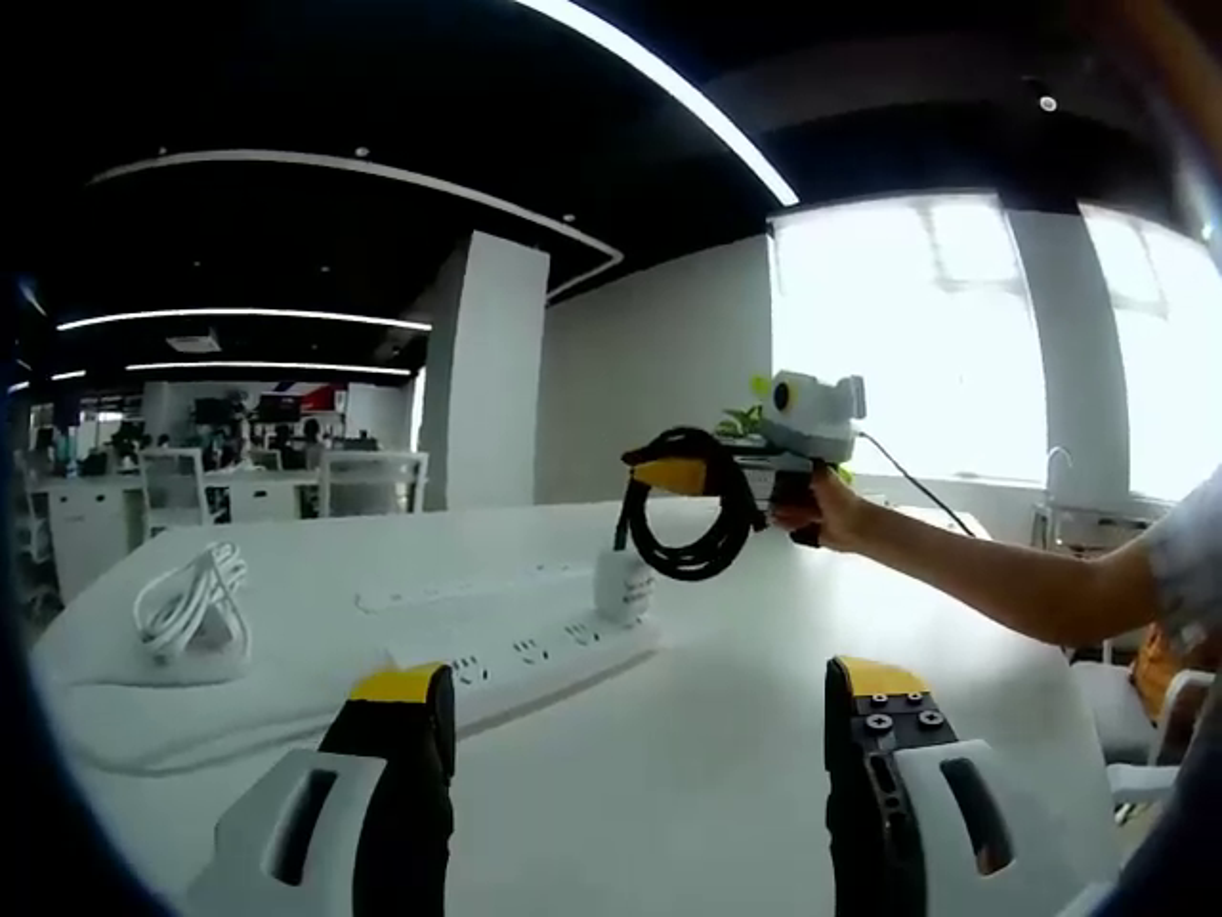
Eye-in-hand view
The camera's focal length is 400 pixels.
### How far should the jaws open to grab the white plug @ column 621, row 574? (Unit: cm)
roughly 4.3 centimetres

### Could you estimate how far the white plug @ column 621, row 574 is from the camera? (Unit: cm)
roughly 28.8 centimetres

